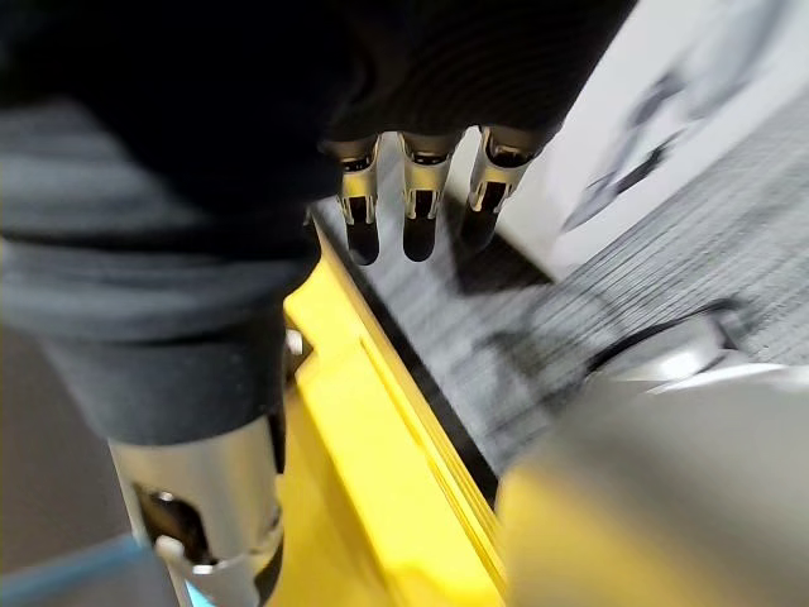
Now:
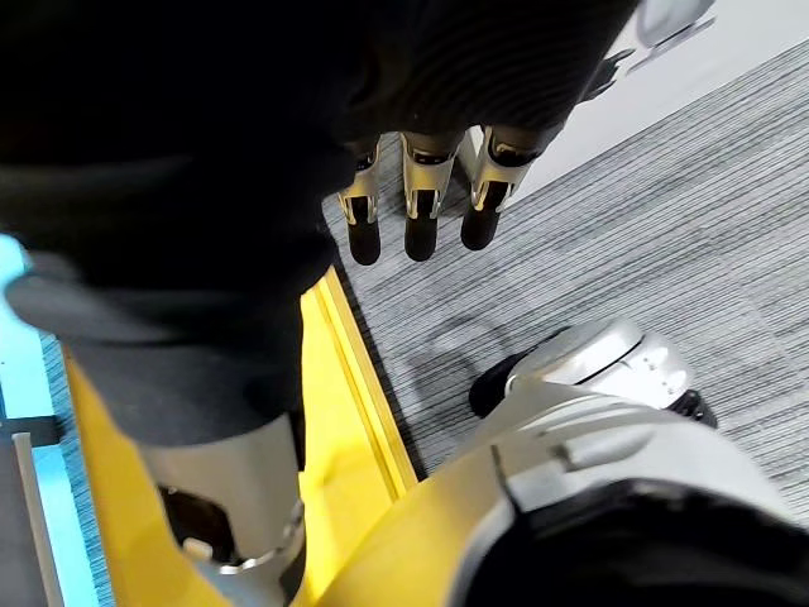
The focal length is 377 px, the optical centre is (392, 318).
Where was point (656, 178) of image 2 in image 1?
[743, 213]
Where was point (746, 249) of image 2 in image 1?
out of view
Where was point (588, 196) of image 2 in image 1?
[667, 246]
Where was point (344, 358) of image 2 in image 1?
[447, 478]
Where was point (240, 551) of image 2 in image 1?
on the gripper
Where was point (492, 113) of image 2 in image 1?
on the gripper
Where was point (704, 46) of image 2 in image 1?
[761, 85]
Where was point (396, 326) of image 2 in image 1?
[489, 411]
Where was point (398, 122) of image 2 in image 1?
on the gripper
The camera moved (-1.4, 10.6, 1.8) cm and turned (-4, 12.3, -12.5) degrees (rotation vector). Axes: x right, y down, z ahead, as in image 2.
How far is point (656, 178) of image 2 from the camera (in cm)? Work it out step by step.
Same point in image 1: (743, 213)
Lens distortion: small
Corrected for the turn = (743, 213) rotated by (4, -12.3, 12.5) degrees = (633, 263)
Disparity in y = 263 - 178 = 85 px
Pixels from centre = 263 - 318 = -55 px
Depth = (focal length × move down - pixels from centre × move ahead) / disparity = (377 × 10.6 - (-55) × 1.8) / 85 = (3996.2 - (-99)) / 85 = 4095.2 / 85 = 48.2 cm
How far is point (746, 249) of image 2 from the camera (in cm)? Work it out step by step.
Same point in image 1: out of view, so can't triangulate
Depth ≈ 44.6 cm
